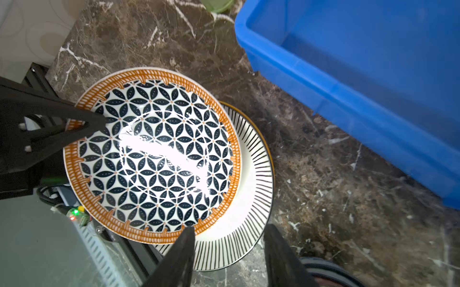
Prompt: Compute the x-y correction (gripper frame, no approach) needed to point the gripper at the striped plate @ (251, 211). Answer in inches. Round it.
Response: right by 1 in, down by 3 in

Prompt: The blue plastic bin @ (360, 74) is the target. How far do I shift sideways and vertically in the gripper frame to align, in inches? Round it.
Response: right by 6 in, up by 3 in

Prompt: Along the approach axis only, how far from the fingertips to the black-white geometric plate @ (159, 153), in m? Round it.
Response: approximately 0.12 m

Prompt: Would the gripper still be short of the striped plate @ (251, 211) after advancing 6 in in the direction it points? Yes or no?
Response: no

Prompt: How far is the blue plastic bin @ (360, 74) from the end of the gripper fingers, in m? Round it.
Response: approximately 0.23 m

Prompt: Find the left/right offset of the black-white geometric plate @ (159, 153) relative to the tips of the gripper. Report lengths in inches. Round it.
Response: left by 4 in

